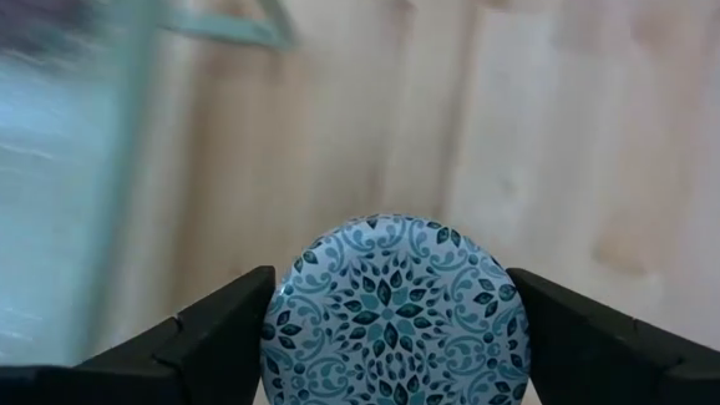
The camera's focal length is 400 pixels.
The spot at pixel x=359, y=395 closer than 15 centimeters to the lens? -> Yes.
Which is the closer of the two, the spot at pixel x=292, y=319 or the spot at pixel x=680, y=186? -> The spot at pixel x=292, y=319.
Looking at this photo, what's the depth of the spot at pixel x=658, y=44? -> Roughly 24.1 centimeters.
depth of the spot at pixel x=505, y=170 -> Roughly 25.0 centimeters.
